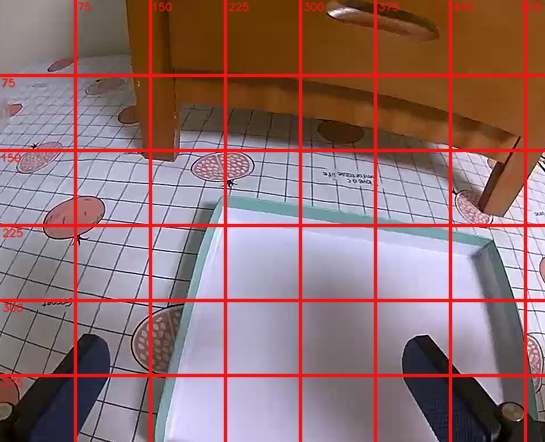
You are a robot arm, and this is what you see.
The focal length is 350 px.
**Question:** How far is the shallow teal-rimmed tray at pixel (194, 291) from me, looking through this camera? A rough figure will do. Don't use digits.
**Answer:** Two hundred sixty millimetres.

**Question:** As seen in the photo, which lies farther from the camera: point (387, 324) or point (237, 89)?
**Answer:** Point (237, 89).

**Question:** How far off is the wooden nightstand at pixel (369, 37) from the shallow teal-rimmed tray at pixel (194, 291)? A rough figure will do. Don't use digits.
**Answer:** Two hundred sixty millimetres.

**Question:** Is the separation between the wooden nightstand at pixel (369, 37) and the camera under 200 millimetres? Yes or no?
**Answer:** No.

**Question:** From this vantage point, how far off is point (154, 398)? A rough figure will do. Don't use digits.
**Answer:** Two hundred sixteen millimetres.

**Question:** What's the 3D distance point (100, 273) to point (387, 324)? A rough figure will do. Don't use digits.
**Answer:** Two hundred fifty-seven millimetres.

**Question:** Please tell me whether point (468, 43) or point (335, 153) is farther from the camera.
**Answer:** Point (335, 153).

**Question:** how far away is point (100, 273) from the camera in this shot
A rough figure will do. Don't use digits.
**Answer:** Two hundred eighty-three millimetres.

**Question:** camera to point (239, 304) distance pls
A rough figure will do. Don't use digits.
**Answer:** Two hundred seventy-six millimetres.

